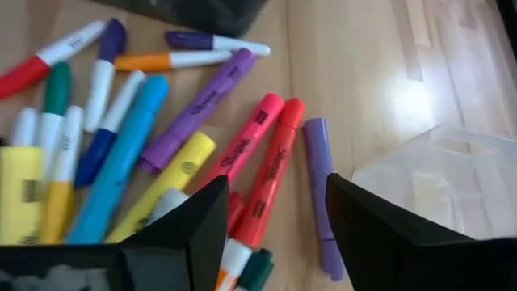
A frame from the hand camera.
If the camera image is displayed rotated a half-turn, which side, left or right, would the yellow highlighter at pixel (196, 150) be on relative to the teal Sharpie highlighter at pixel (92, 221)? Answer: Left
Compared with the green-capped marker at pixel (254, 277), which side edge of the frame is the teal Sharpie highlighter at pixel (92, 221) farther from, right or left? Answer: Right
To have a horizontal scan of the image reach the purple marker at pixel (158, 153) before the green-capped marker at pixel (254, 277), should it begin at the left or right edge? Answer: Left
